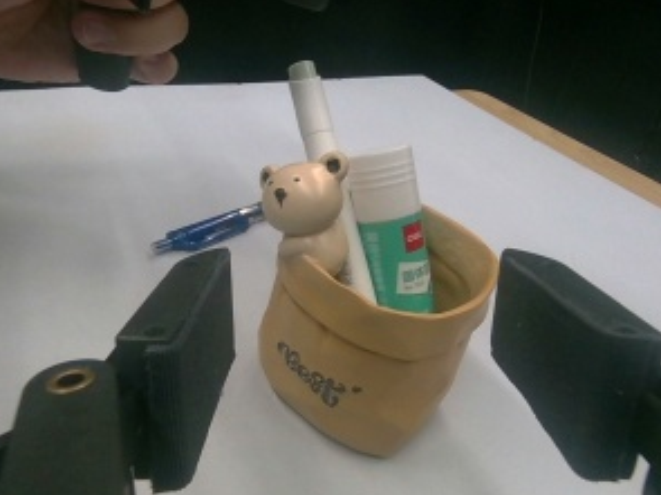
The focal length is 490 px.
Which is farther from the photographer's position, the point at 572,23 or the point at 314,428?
the point at 572,23

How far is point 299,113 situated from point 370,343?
90 mm

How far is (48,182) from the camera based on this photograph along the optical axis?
31.9 centimetres

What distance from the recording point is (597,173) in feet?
1.454

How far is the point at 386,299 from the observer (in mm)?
188

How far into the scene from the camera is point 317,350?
0.169 metres

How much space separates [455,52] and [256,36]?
0.641 meters

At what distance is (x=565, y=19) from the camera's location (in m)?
1.341

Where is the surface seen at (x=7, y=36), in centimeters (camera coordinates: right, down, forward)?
(-14.4, -9.4, 21.1)

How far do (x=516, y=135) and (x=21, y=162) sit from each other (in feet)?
1.455

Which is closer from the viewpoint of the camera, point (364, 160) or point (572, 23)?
point (364, 160)

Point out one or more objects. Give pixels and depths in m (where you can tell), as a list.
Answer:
- glue stick (393, 225): 0.179 m
- white marker (319, 142)
- blue pen (207, 227): 0.287 m

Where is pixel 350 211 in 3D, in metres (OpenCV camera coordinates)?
(0.007, -0.013, 0.182)

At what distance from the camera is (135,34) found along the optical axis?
201 millimetres

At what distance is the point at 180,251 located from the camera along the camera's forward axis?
279 millimetres

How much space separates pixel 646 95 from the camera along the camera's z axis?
54.65 inches

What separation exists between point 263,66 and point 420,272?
1040 mm

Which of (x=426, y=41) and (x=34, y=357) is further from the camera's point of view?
(x=426, y=41)
